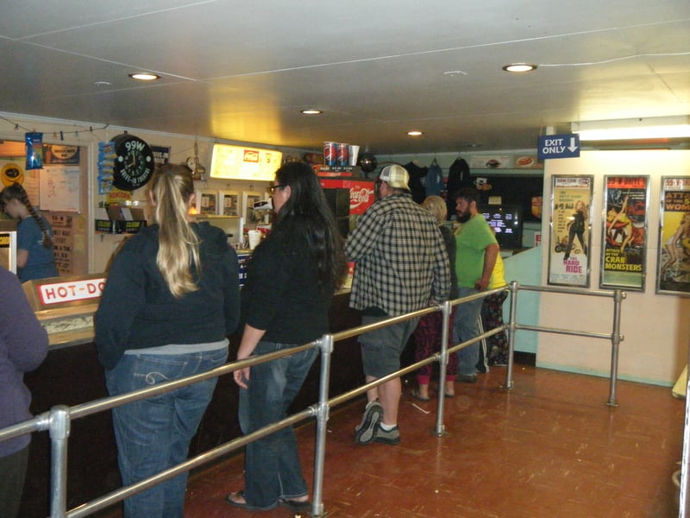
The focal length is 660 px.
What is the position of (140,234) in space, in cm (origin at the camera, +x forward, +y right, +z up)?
(228, -70, 8)

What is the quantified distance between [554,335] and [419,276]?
9.35 feet

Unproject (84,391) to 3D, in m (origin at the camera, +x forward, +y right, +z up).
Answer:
(2.95, -1.16, -0.59)

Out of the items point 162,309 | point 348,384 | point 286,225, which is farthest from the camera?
point 348,384

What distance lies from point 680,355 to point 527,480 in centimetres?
279

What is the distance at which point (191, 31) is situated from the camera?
311cm

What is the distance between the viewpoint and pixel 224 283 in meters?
2.54

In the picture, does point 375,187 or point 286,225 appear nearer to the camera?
point 286,225

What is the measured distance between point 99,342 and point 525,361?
500 centimetres

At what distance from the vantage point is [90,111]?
625 cm

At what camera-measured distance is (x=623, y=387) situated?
562cm

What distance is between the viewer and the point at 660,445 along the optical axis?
166 inches

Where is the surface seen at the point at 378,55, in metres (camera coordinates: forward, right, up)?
(3.53, 0.18, 1.08)

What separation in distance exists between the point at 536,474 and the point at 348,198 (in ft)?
9.29

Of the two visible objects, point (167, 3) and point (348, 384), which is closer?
point (167, 3)

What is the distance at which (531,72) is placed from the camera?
3881 mm

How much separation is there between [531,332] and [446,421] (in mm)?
2238

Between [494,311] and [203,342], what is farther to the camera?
[494,311]

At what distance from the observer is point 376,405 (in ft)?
13.4

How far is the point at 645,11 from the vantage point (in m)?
2.62

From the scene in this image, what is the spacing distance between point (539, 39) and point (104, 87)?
10.4ft

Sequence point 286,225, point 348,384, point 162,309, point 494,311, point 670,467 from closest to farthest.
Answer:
1. point 162,309
2. point 286,225
3. point 670,467
4. point 348,384
5. point 494,311

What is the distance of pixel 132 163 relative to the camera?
7.42 meters
